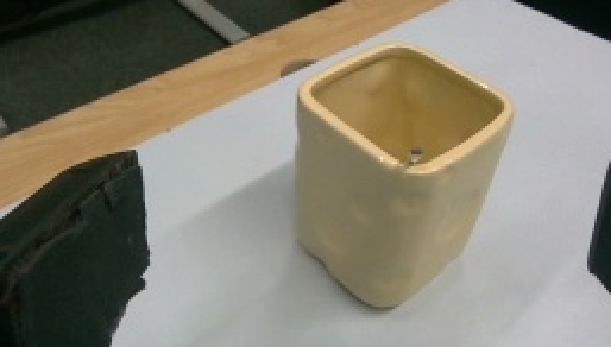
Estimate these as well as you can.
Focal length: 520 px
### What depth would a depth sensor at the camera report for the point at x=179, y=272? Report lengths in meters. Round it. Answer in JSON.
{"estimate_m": 0.30}

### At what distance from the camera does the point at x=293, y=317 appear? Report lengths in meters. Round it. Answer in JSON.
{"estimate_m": 0.28}

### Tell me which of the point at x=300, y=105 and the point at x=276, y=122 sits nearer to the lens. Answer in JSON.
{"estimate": "point at x=300, y=105"}

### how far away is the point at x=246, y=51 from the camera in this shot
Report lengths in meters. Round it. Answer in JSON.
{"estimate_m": 0.51}

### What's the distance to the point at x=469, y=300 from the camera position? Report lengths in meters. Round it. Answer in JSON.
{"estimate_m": 0.29}

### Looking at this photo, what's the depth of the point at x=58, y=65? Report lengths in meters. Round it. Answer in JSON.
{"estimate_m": 1.56}

